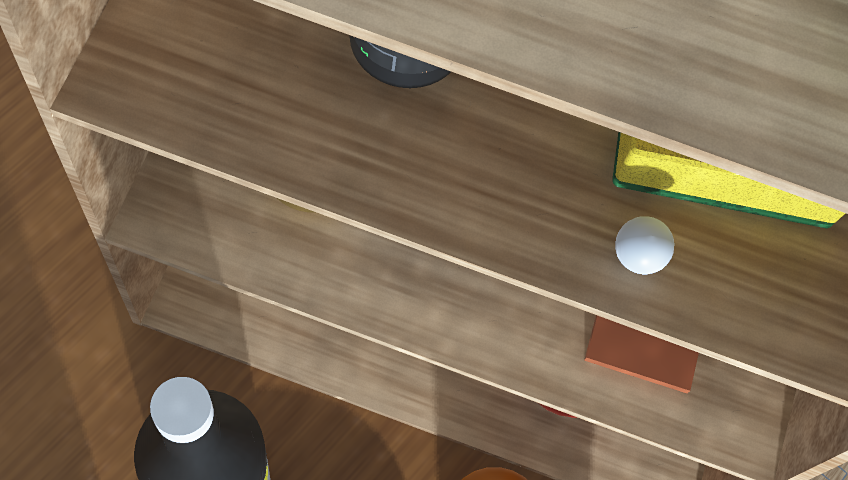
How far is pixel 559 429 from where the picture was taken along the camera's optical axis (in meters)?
0.92

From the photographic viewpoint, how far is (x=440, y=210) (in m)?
0.59

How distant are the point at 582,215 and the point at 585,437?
14.15 inches

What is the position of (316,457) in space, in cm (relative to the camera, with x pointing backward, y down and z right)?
(-89.9, 16.2, -8.0)

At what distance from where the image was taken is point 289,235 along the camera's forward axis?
2.517 ft

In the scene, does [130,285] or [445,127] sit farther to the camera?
[130,285]

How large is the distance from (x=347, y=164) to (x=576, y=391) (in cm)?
23.9

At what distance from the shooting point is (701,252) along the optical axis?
59.7 centimetres

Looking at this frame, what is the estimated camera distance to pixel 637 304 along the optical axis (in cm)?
58.4

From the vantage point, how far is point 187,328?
3.015 feet

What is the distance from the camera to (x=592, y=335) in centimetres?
75.4

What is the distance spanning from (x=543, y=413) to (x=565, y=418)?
0.68 inches

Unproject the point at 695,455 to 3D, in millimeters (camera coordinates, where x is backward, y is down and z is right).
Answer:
(-739, 132, 166)

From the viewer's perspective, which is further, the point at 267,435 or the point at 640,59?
the point at 267,435

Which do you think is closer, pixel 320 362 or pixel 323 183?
pixel 323 183

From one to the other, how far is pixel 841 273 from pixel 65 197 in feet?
2.00

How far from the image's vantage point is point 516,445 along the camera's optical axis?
909 mm
